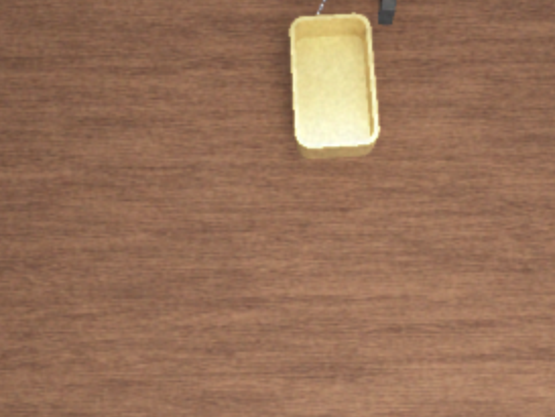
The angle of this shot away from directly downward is 9 deg.
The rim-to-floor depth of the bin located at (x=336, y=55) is 6.2 cm.
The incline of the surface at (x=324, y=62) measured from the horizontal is 0 deg.
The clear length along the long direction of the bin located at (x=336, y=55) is 16.1 cm.
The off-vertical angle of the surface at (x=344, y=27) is 3 deg.
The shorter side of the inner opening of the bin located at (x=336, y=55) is 9.2 cm.
